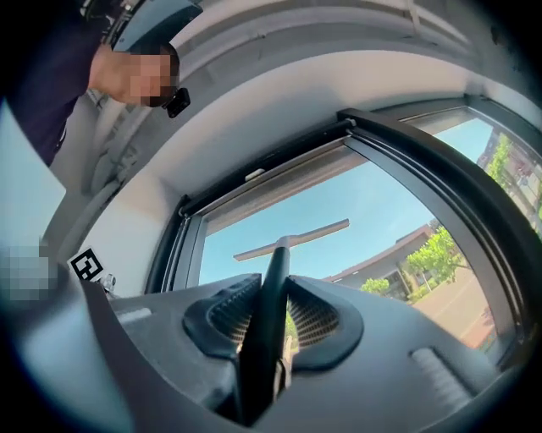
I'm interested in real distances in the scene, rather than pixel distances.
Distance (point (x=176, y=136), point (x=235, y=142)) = 24.8 centimetres
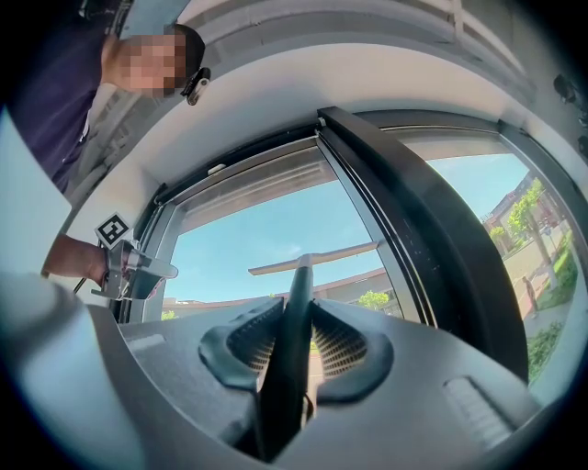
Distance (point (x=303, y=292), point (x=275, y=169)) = 51.2 centimetres
